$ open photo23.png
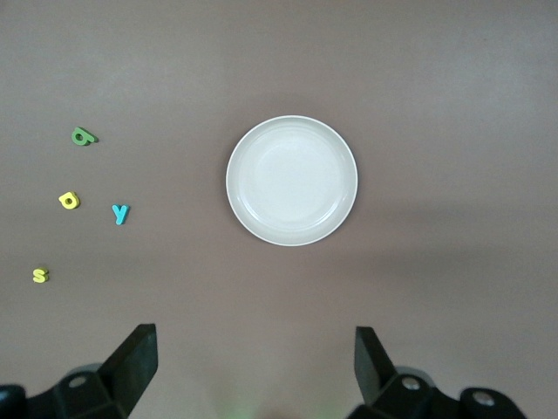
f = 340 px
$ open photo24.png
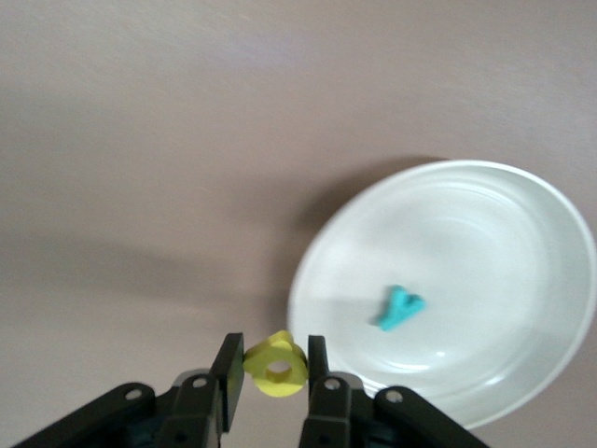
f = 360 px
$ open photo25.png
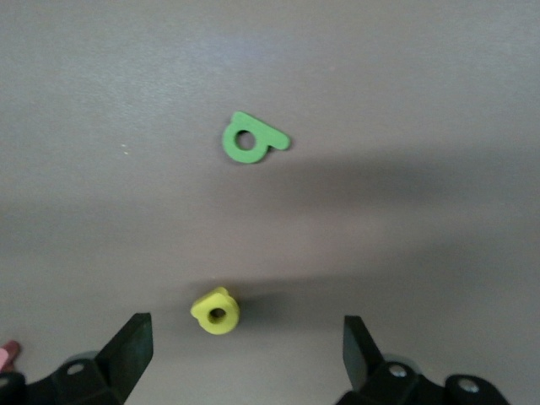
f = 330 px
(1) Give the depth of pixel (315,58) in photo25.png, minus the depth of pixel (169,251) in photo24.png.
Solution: -63 millimeters
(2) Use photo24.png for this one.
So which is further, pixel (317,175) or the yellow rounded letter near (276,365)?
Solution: pixel (317,175)
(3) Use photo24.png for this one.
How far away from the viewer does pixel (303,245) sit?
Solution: roughly 236 millimeters
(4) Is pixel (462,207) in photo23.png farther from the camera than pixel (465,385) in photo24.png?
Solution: yes
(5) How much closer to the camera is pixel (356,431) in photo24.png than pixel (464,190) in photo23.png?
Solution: 428 millimeters
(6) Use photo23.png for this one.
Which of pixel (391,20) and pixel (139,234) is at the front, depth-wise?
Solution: pixel (391,20)
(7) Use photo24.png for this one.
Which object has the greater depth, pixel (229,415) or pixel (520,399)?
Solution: pixel (520,399)
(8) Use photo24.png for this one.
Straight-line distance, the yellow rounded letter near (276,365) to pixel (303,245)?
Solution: roughly 94 millimeters
